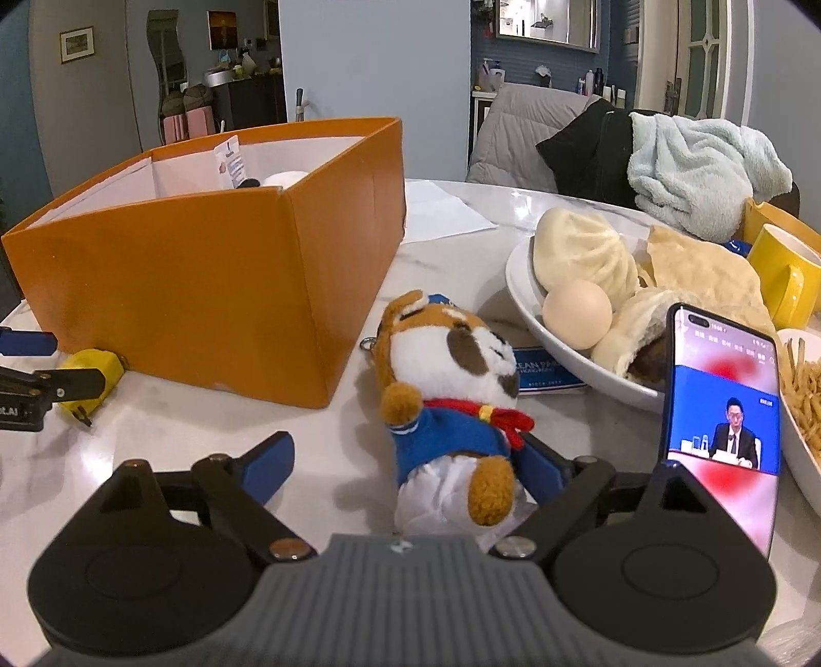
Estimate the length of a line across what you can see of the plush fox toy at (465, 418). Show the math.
Physical span ≈ 4.8 cm
Edges: (389, 428), (519, 411)
Span in pixels = sqrt((519 - 389)^2 + (428 - 411)^2) = 131 px
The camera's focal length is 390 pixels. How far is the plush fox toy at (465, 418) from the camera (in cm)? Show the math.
Depth = focal length * physical span / span in pixels = 390 * 4.8 / 131 = 14.3 cm
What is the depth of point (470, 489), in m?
0.101
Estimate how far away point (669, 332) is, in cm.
14.8
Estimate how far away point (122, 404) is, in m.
0.198
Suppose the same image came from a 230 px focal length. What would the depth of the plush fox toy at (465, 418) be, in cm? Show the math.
Depth = focal length * physical span / span in pixels = 230 * 4.8 / 131 = 8.4 cm
